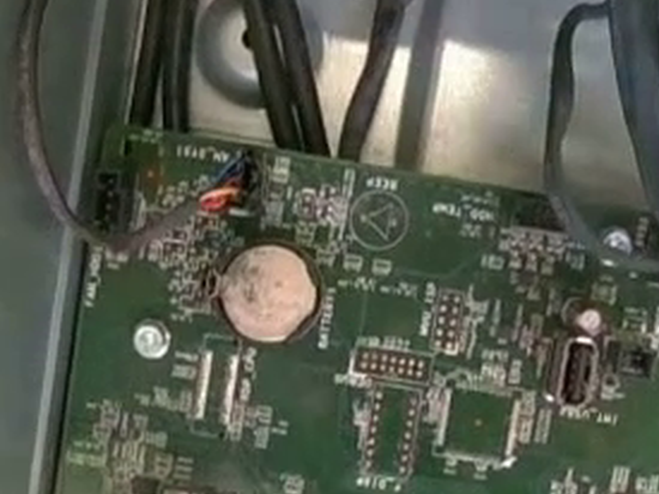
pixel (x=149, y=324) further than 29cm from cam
No
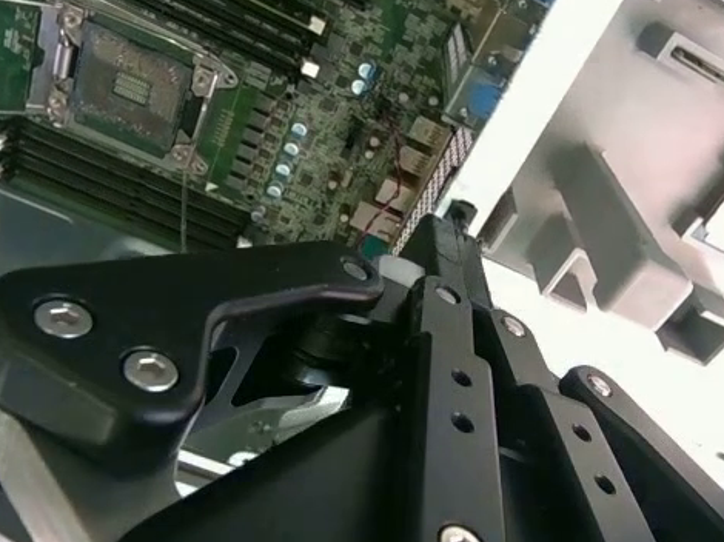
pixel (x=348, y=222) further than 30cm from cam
Yes
